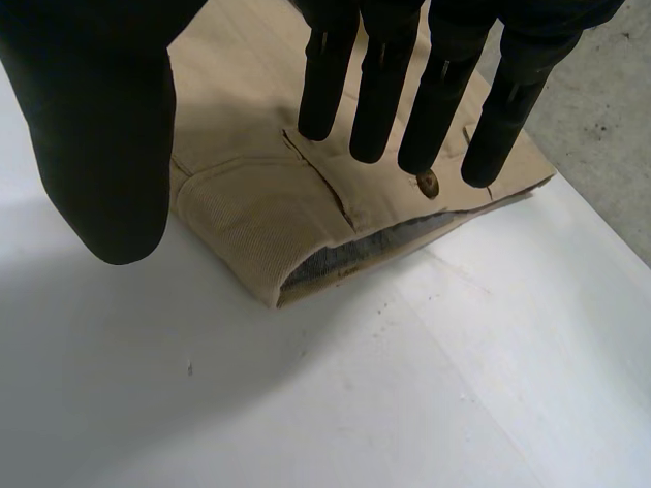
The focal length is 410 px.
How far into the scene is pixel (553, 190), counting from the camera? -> 19.3 inches
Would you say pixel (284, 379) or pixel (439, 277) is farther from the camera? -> pixel (439, 277)
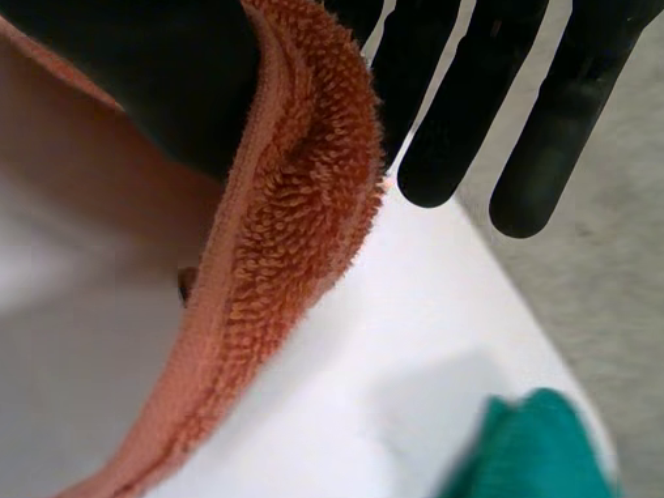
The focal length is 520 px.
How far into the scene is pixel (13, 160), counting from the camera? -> 8.8 inches
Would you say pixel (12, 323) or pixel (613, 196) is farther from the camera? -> pixel (613, 196)
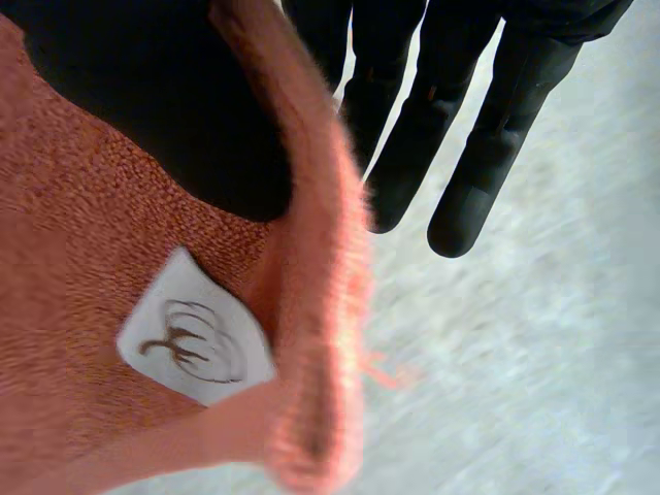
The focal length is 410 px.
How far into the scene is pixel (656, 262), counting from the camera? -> 34.8 inches
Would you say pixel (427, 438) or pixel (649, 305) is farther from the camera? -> pixel (649, 305)
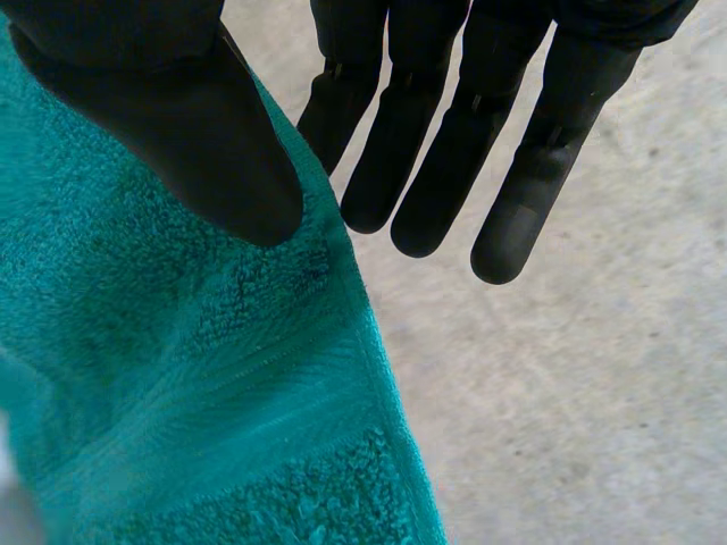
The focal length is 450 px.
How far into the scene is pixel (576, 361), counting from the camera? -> 25.4 inches
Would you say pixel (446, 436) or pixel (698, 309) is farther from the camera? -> pixel (446, 436)
